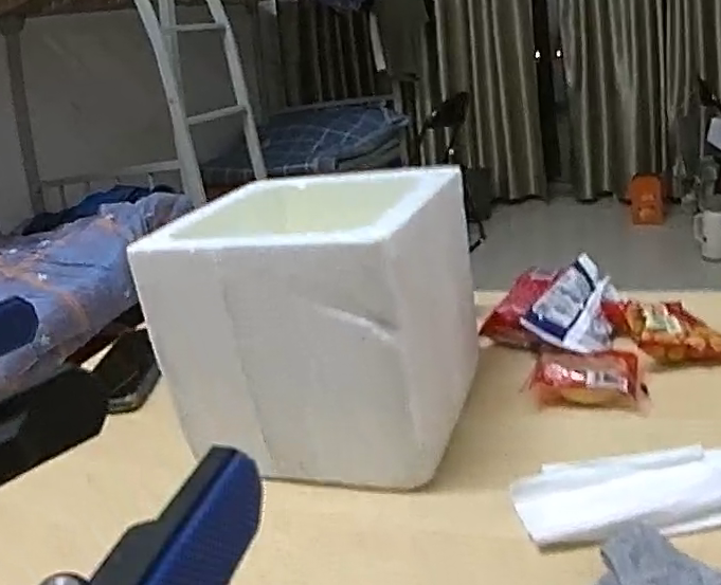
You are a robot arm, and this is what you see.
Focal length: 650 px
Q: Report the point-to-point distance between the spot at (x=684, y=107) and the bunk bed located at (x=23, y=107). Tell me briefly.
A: approx 333 cm
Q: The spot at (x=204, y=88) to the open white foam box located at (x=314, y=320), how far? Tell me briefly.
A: Close to 353 cm.
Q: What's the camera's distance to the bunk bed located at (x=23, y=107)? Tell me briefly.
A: Maybe 248 cm.
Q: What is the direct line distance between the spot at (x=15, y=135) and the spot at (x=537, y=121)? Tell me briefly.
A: About 283 cm apart.
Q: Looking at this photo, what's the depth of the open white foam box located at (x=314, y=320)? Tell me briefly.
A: Maybe 35 cm.
